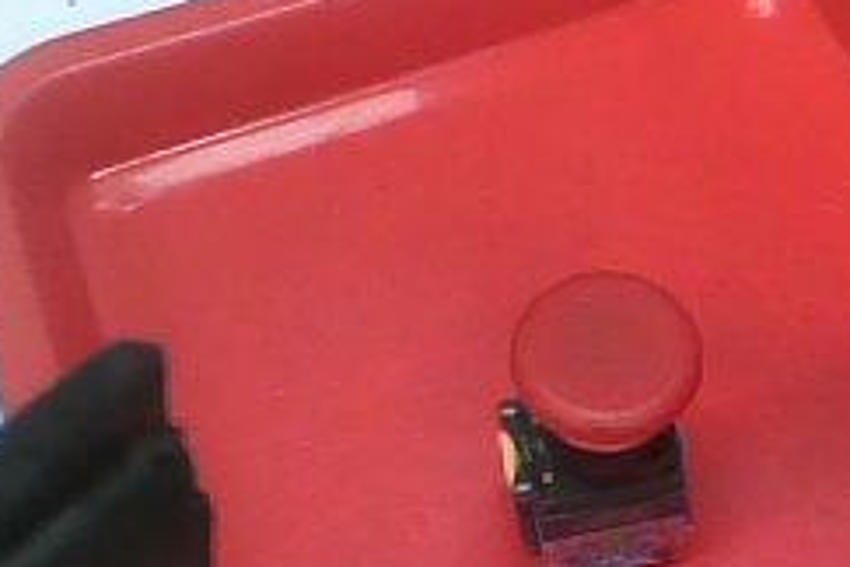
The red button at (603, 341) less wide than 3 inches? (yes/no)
yes
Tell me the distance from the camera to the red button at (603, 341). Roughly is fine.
about 13 inches
